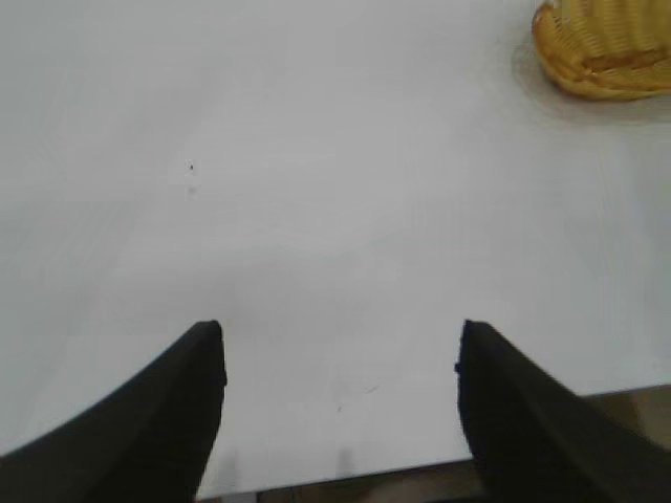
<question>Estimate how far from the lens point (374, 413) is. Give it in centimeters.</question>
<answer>approx. 31.4 cm</answer>
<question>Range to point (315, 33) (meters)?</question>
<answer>approx. 0.458 m</answer>
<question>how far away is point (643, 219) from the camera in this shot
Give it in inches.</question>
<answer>approx. 14.7 in</answer>
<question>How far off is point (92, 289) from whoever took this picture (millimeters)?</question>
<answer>approx. 352 mm</answer>
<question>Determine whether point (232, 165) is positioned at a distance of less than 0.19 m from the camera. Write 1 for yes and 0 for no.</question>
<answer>0</answer>
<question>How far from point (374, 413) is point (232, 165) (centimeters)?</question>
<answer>approx. 20.2 cm</answer>
